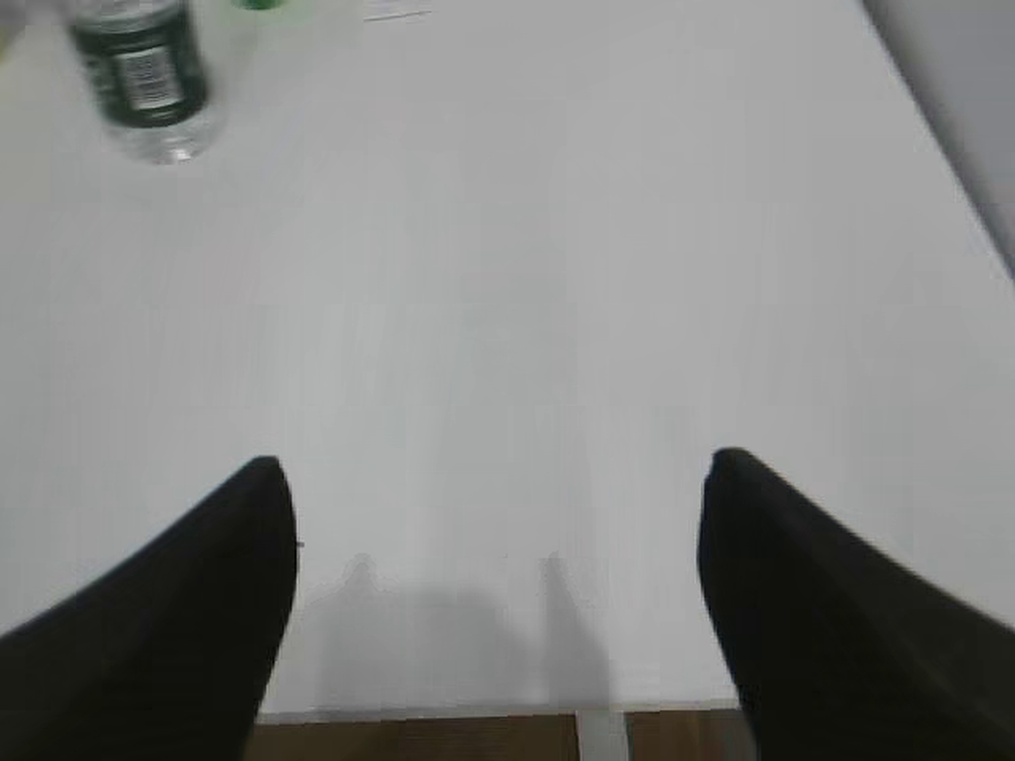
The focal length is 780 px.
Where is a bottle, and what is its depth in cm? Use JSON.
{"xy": [135, 46], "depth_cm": 38.4}
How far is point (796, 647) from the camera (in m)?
0.09
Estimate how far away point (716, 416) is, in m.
0.32
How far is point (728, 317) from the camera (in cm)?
35.2
